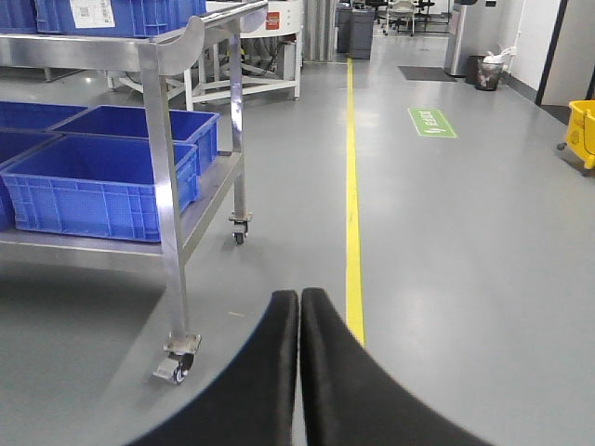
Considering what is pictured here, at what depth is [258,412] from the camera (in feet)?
0.21

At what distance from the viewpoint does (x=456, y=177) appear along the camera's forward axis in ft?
8.77

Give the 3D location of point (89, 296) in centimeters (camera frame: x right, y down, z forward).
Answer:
(-71.9, 31.1, 160.3)

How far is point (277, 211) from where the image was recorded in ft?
7.29

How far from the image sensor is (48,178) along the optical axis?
45.46 inches

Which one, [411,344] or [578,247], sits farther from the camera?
[578,247]

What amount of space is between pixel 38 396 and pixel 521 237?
1.91 metres

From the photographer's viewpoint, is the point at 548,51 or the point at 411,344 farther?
the point at 548,51

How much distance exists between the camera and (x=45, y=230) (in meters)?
1.23

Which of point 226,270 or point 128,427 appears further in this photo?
point 226,270

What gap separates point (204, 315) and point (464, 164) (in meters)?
1.99

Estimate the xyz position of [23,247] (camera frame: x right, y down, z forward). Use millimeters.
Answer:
(-688, 101, 1165)

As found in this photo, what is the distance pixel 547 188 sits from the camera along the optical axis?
2.57m

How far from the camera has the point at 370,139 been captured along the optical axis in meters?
3.23

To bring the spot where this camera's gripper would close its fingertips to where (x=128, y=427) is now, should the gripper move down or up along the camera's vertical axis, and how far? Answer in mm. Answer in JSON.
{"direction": "down", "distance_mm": 518}

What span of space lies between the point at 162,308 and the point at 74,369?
12.57 inches

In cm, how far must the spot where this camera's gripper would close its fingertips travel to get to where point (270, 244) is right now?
183.2

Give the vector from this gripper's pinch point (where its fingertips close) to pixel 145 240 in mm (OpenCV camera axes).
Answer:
(-397, 56, 1084)

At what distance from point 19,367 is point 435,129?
119.22 inches

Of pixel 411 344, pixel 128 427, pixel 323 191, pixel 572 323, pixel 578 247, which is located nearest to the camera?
pixel 128 427

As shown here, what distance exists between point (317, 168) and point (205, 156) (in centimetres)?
120.5

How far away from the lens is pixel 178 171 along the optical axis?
1267mm

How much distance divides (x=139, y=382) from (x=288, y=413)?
1.36 m

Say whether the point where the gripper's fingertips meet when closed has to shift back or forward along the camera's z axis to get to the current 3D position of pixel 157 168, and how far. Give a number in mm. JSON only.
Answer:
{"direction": "forward", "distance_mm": 898}

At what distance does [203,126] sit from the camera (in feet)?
5.06

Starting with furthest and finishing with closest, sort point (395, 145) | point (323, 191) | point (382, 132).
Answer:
point (382, 132), point (395, 145), point (323, 191)

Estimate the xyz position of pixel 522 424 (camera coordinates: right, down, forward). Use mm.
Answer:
(577, 559, 1192)
